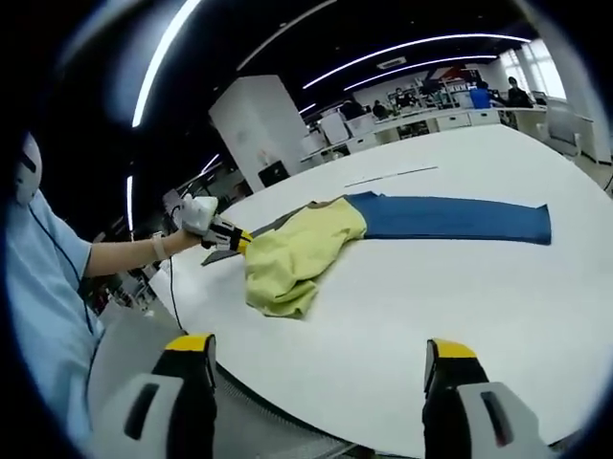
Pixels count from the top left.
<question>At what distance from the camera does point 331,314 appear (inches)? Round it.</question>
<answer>Roughly 9 in from the viewpoint.</answer>
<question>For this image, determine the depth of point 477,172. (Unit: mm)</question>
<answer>Maybe 320 mm.</answer>
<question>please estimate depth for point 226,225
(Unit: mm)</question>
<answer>Roughly 431 mm from the viewpoint.</answer>
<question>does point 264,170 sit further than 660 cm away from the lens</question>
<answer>no</answer>
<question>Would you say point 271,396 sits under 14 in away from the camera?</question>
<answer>yes</answer>
